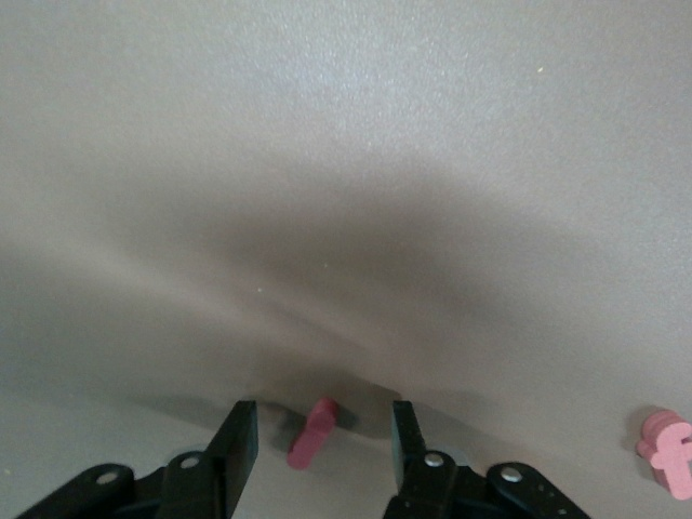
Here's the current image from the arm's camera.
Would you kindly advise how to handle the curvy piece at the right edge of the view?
Move right to see it fully, then grip gently
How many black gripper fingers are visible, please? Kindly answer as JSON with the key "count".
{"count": 2}
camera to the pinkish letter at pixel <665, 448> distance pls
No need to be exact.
15 centimetres
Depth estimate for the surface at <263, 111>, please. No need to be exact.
13 centimetres
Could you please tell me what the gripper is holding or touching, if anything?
Nothing clearly; it's open around a pink piece
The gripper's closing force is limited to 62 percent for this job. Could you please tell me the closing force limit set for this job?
62 percent
